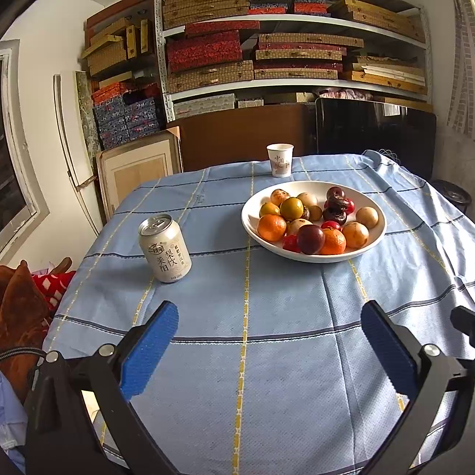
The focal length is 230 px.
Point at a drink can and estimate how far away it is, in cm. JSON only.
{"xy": [161, 241], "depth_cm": 27.4}
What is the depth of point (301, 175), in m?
0.610
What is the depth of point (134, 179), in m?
1.241
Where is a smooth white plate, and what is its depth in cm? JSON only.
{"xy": [250, 212], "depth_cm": 40.9}
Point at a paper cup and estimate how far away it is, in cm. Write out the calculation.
Position in the image: (279, 152)
Opposite edges: (269, 160), (292, 160)
Apparent span = 292 - 269 = 23 px
Physical span ~ 6.0 cm
Distance = focal length * physical span / apparent span = 230 * 6.0 / 23 = 60.0 cm
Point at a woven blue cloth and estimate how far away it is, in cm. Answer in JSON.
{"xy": [295, 393], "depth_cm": 18.3}
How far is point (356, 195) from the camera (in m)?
0.435
